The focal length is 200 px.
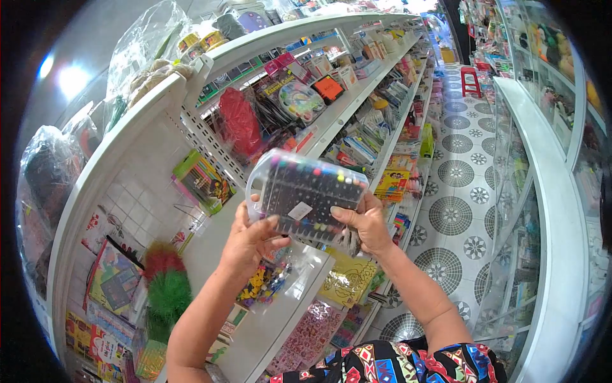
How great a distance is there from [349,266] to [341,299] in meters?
0.17

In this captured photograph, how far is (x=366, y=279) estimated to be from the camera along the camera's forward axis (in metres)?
0.86

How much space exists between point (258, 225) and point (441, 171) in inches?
78.05

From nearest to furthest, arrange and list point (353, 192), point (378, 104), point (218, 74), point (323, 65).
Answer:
point (353, 192), point (218, 74), point (323, 65), point (378, 104)

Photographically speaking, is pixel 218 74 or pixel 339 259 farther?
pixel 339 259

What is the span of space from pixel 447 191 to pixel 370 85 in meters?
1.32

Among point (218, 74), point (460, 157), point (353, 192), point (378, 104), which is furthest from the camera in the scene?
point (460, 157)

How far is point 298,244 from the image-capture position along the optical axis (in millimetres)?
809

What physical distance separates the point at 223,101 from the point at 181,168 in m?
0.25

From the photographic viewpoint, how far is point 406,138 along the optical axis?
4.695ft

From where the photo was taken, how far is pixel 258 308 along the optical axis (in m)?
0.66

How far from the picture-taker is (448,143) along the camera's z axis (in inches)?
73.28

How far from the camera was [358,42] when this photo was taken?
1.04 meters

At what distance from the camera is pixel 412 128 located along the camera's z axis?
1451 millimetres

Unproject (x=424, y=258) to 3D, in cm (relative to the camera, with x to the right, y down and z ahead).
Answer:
(80.0, 39.5, 124.9)

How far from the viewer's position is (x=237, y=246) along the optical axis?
24.7 cm

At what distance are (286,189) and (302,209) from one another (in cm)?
4.2

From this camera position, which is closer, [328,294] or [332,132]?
[332,132]

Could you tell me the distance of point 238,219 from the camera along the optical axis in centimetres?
29.1

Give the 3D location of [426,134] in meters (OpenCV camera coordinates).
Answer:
(1.077, -0.688, 1.592)

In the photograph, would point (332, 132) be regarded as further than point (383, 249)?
Yes

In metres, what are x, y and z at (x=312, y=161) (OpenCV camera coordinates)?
(-0.005, -0.058, 0.256)

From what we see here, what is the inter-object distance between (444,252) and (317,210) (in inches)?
53.45
